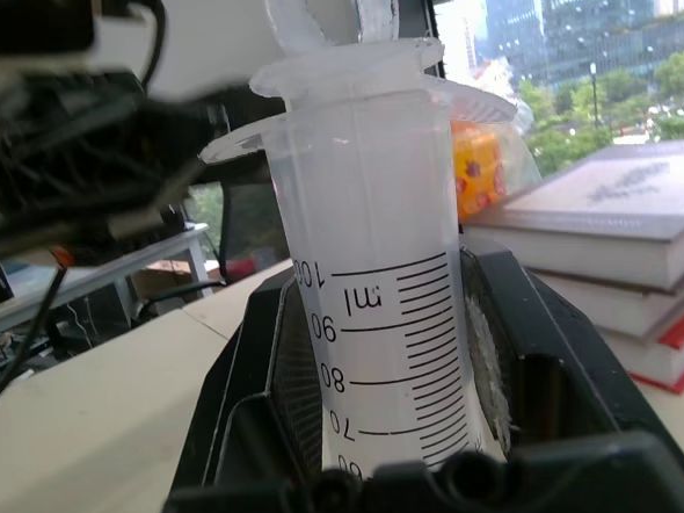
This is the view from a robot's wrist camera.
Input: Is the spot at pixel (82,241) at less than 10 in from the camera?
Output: yes
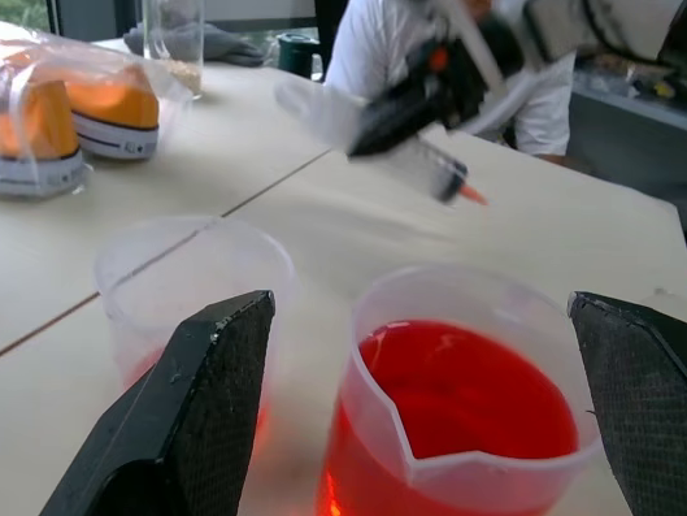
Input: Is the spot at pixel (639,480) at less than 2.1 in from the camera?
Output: no
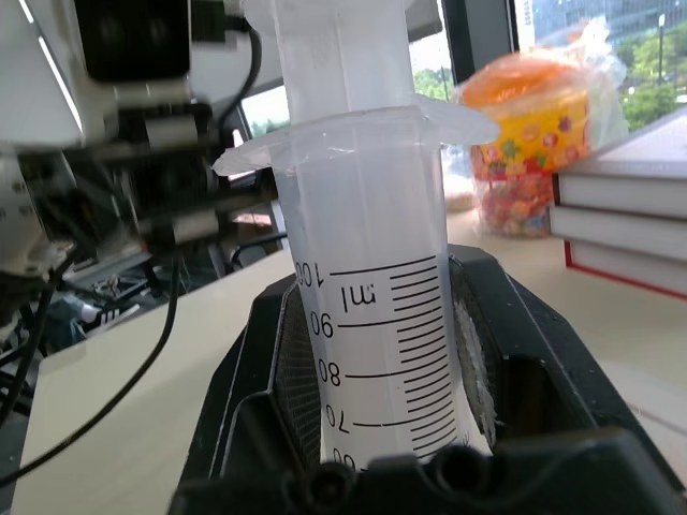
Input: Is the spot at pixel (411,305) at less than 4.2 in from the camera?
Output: yes
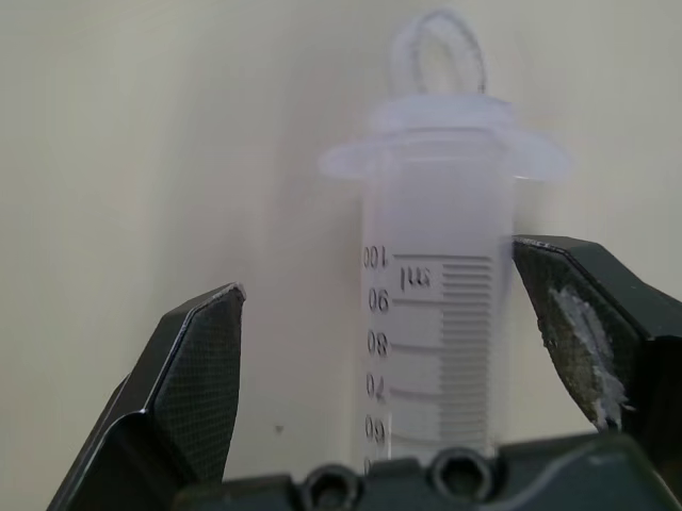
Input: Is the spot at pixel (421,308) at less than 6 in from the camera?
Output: yes
